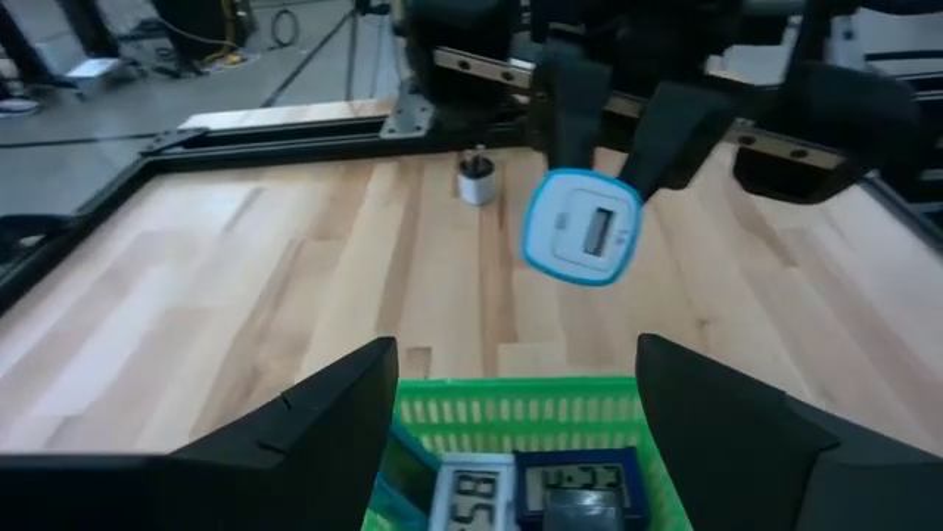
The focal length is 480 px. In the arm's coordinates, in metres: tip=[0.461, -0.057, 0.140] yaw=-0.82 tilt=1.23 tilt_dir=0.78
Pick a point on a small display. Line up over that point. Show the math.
Small display: pixel (581, 226)
Where the gripper would land: below the image
Offset right in the image ≈ 0.018 m
Offset up in the image ≈ 0.028 m
Image right, in the arm's axes = (cos(yaw), sin(yaw)) = (cos(-0.82), sin(-0.82)) = (0.682, -0.731)
Image up, in the arm's axes = (-sin(yaw), cos(yaw)) = (0.731, 0.682)
Move = offset right × image right + offset up × image up = 0.018 × (0.682, -0.731) + 0.028 × (0.731, 0.682) = (0.033, 0.006) m
Goal = tip + move = (0.461, -0.057) + (0.033, 0.006) = (0.494, -0.051) m
Length of the move = √(0.033² + 0.006²) = 0.034 m
Lined up already (within 0.02 m)? 0.034 ≥ 0.02, so no
